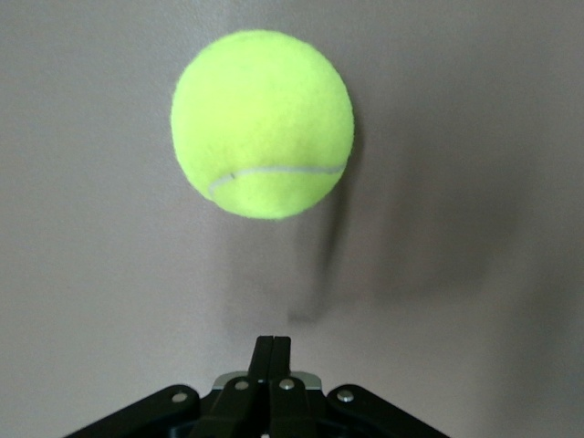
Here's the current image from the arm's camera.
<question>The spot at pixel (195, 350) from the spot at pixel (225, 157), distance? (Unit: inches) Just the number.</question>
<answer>4.4</answer>
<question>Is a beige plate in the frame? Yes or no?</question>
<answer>no</answer>
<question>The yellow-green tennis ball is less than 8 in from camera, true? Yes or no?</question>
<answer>yes</answer>
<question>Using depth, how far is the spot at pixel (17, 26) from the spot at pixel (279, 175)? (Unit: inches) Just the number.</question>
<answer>4.8</answer>
